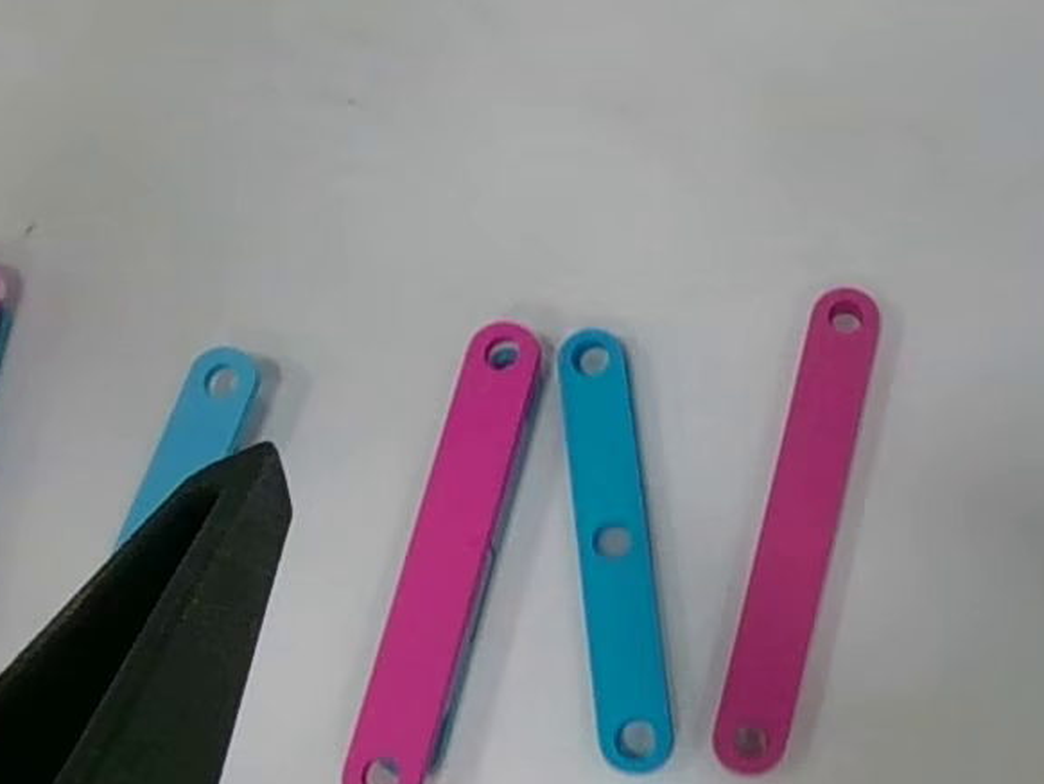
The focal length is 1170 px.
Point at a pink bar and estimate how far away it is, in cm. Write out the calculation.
Pixel: (845, 318)
Endpoints: (742, 771), (855, 291)
Span in the image = sqrt((855 - 742)^2 + (771 - 291)^2) = 493 px
Actual span: about 12.7 cm
Depth = focal length * actual span / span in the image = 1170 * 12.7 / 493 = 30.1 cm
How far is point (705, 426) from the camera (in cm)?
30.7
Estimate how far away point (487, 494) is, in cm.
29.7
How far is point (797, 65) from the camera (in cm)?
33.5
